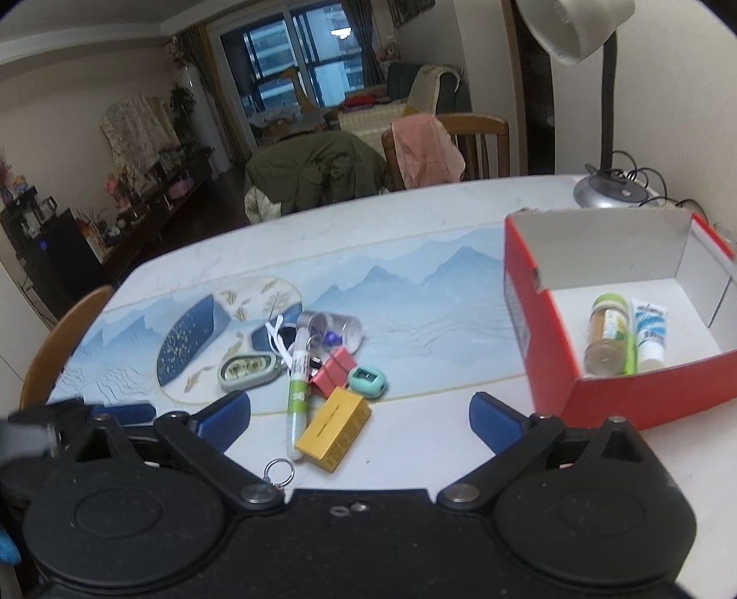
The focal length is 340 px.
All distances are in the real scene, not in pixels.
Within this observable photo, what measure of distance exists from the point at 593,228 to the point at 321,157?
1118 millimetres

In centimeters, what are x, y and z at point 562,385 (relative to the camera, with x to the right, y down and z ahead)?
(13.6, 4.8, 20.2)

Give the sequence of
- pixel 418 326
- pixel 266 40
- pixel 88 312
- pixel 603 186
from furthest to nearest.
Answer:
pixel 266 40 → pixel 88 312 → pixel 603 186 → pixel 418 326

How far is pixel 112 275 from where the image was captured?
221.9 centimetres

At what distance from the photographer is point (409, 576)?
0.125 feet

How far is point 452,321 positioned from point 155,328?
0.486m

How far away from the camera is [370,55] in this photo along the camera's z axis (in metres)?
3.671

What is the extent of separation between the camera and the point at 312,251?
568 mm

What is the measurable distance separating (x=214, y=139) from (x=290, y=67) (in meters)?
1.436

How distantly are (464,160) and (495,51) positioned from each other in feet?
3.715

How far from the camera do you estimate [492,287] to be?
0.410 m

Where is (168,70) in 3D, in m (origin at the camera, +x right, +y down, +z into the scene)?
(-2.617, -3.311, 3.205)

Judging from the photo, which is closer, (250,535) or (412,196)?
(250,535)

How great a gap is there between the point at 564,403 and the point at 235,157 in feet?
16.940

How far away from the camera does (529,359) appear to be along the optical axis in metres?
0.294

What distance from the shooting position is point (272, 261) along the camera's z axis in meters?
0.581

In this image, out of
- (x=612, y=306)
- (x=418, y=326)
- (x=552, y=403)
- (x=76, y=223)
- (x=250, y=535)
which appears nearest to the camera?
(x=250, y=535)

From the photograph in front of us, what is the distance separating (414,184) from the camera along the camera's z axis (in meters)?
1.142

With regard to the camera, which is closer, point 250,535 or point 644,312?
point 250,535

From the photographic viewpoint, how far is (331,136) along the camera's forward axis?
1.177m

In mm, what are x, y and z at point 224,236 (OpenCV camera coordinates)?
(-311, -177, 719)

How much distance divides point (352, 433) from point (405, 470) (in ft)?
0.192

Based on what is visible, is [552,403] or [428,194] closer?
[552,403]
